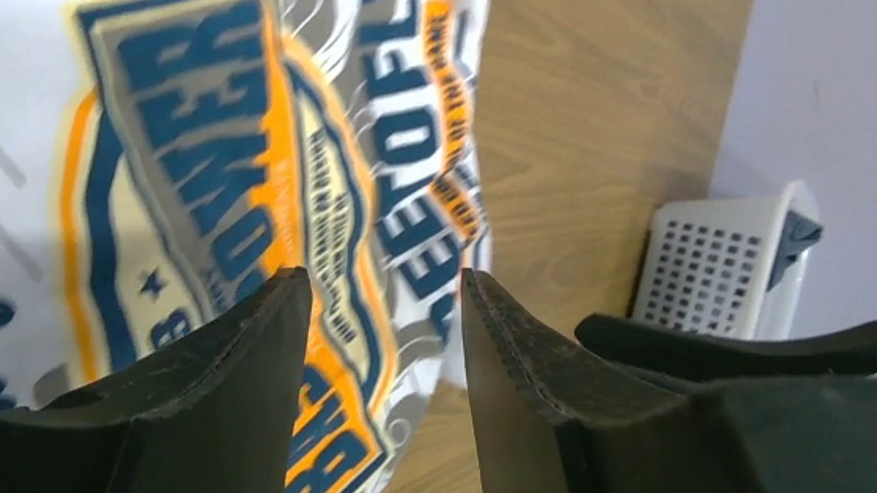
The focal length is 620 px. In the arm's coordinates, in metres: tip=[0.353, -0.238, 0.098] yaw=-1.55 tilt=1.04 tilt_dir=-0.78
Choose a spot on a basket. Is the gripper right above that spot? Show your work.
Basket: pixel (710, 255)
Going straight down, the gripper lands at: (250, 242)
Offset right in the image ~ 0.423 m
Offset up in the image ~ -0.106 m
Image right, in the arm's axes = (cos(yaw), sin(yaw)) = (cos(-1.55), sin(-1.55)) = (0.021, -1.000)
Image up, in the arm's axes = (-sin(yaw), cos(yaw)) = (1.000, 0.021)
Move = offset right * image right + offset up * image up = 0.423 * (0.021, -1.000) + (-0.106) * (1.000, 0.021) = (-0.097, -0.425) m
Target = tip + move = (0.353, -0.238) + (-0.097, -0.425) = (0.256, -0.663) m
Length of the move = sqrt((-0.097)**2 + (-0.425)**2) = 0.436 m
Lined up (within 0.02 m)? 0.436 >= 0.02, so no
